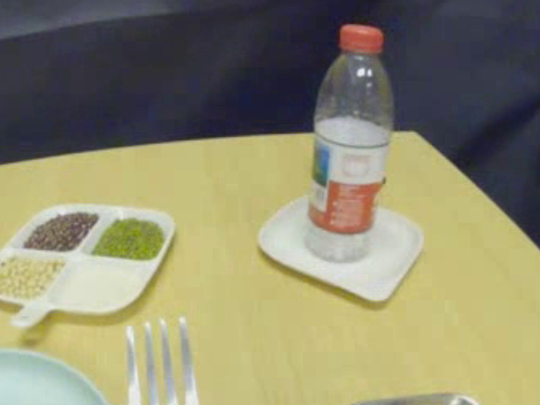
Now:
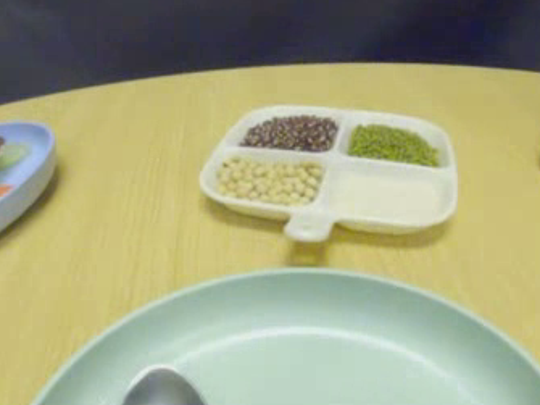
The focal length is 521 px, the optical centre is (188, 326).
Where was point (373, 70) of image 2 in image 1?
[173, 149]
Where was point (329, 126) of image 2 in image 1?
[90, 223]
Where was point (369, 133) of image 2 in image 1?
[118, 227]
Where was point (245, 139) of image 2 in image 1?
[28, 238]
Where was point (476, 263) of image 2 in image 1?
[148, 336]
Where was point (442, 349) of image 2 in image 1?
[74, 402]
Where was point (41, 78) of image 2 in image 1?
out of view
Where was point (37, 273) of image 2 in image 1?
out of view
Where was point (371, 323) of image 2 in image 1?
[38, 384]
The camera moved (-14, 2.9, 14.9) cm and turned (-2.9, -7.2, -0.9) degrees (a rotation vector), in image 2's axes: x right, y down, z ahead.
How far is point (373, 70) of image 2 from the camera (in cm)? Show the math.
In image 1: (173, 149)
Lens distortion: too large to triangulate
Estimated depth: about 49.1 cm
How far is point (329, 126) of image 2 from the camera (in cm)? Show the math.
In image 1: (90, 223)
Lens distortion: too large to triangulate
Estimated depth: about 36.2 cm
